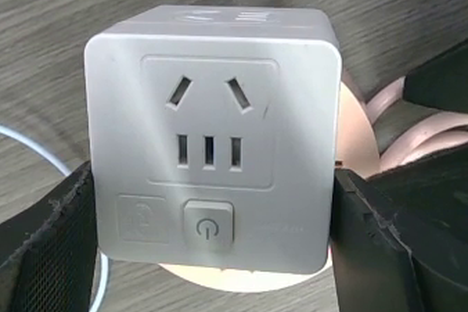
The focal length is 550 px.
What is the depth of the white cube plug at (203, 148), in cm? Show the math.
Actual size ≈ 5.8 cm
Edges: (90, 148), (335, 148)
Size in the image = 335 - 90 = 245 px
Depth = focal length × actual size / size in the image = 550 × 5.8 / 245 = 13.0 cm
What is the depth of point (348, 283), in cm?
12.7
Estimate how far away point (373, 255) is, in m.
0.107
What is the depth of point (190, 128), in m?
0.127
